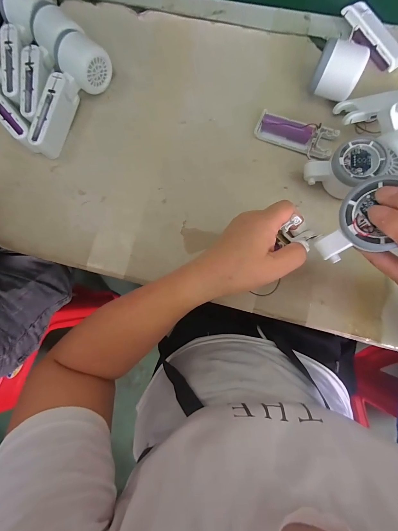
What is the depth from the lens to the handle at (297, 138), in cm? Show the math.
Edges: (257, 124), (331, 149)
Real size across the view ≈ 10.7 cm
Size in pixels = √((331 - 257)² + (149 - 124)²) = 78 px
Focal length ≈ 250 px
Distance = focal length · real size / size in pixels = 250 · 10.7 / 78 = 34.3 cm
